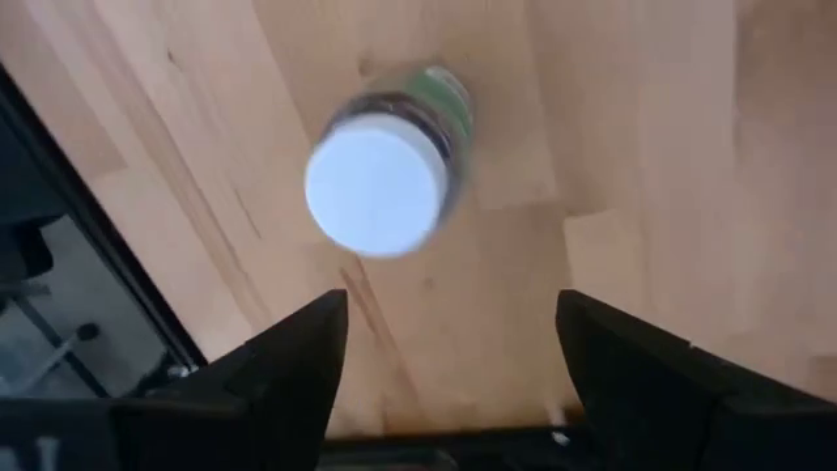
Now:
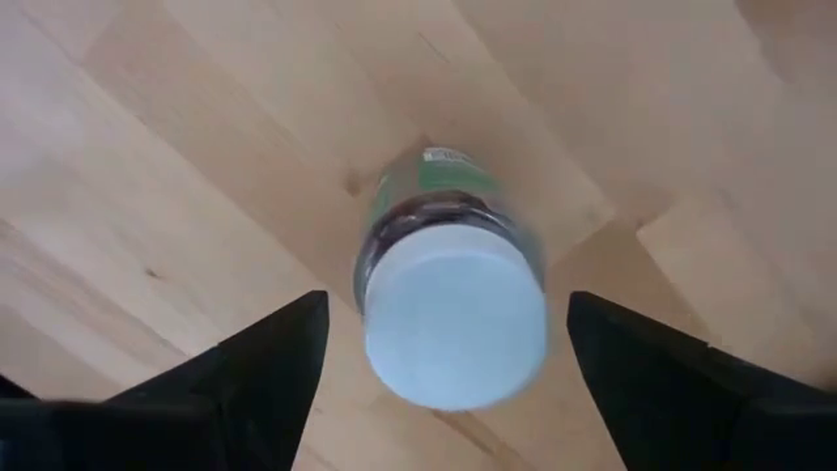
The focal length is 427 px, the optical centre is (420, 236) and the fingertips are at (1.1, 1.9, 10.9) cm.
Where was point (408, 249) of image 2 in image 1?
[369, 121]
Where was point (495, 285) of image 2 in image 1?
[411, 174]
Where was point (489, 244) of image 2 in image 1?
[422, 145]
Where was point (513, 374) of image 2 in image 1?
[398, 241]
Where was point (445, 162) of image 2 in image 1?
[438, 83]
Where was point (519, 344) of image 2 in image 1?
[409, 222]
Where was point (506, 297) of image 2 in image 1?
[415, 186]
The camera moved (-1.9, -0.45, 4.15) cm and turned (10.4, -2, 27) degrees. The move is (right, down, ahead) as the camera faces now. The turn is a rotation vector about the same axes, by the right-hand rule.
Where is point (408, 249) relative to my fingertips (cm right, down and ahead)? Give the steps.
Same point in image 1: (369, 121)
Lens distortion: small
Without the rotation = (369, 121) rotated by (-10.4, 2, -27) degrees = (357, 230)
Parallax in x = 357 - 408 = -51 px
Pixels from centre = 357 - 420 = -63 px
Depth = (focal length * move right - pixels from centre * move ahead) / parallax = (427 * (-1.9) - (-63) * 4.15) / (-51) = (-811.3 - (-261.45)) / (-51) = -549.85 / (-51) = 10.8 cm
Right of the camera = (x - centre x) * depth / focal length = (408 - 420) * 10.8 / 427 = -0.3 cm
Down from the camera = (y - centre y) * depth / focal length = (249 - 236) * 10.8 / 427 = 0.3 cm
Offset = (right, down, depth) - fingertips = (-0.3, 0.3, 10.8) - (1.1, 1.9, 10.9) = (-1.4, -1.6, -0.1) cm
Between the fingers? maybe
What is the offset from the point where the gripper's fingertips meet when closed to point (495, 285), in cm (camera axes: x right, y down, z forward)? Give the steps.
Same point in image 1: (411, 174)
Lens distortion: small
Without the rotation = (411, 174) rotated by (-10.4, 2, -27) degrees = (416, 256)
Parallax in x = 416 - 495 = -79 px
Pixels from centre = 416 - 420 = -4 px
Depth = (focal length * move right - pixels from centre * move ahead) / parallax = (427 * (-1.9) - (-4) * 4.15) / (-79) = (-811.3 - (-16.6)) / (-79) = -794.7 / (-79) = 10.1 cm
Right of the camera = (x - centre x) * depth / focal length = (495 - 420) * 10.1 / 427 = 1.8 cm
Down from the camera = (y - centre y) * depth / focal length = (285 - 236) * 10.1 / 427 = 1.2 cm
Offset = (right, down, depth) - fingertips = (1.8, 1.2, 10.1) - (1.1, 1.9, 10.9) = (0.7, -0.7, -0.8) cm
Between the fingers? yes
